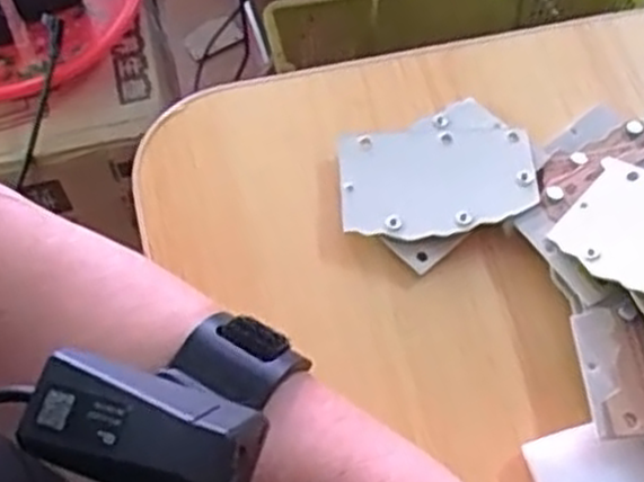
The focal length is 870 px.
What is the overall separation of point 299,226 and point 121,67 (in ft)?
1.278

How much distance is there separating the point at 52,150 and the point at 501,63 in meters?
0.398

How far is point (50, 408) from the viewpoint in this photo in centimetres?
26.1

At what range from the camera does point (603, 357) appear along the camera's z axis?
34.1cm

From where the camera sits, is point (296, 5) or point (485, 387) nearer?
point (485, 387)

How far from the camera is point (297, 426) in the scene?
28.4 centimetres

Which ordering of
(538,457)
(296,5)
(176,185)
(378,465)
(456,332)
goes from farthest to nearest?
(296,5) → (176,185) → (456,332) → (538,457) → (378,465)

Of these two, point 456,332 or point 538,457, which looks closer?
point 538,457

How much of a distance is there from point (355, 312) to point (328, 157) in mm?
76

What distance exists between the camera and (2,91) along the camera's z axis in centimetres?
70.5

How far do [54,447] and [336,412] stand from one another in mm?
90

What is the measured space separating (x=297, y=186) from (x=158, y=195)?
0.212ft

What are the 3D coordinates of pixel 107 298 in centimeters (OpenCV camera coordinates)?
(-7.4, 2.0, 30.4)

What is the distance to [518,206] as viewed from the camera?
1.235ft

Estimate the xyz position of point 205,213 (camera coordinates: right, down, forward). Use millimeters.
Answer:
(-53, -13, 397)

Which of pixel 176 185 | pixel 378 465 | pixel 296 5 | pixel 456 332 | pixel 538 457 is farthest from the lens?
pixel 296 5

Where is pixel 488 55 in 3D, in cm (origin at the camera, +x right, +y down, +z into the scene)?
(8.4, -9.3, 43.7)

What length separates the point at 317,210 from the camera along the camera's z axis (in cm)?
39.1

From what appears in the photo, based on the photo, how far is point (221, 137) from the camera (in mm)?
411

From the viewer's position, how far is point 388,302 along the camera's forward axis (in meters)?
0.374

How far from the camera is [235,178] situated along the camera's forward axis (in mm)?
402

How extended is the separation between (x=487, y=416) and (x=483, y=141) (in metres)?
0.124

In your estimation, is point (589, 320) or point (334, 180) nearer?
point (589, 320)
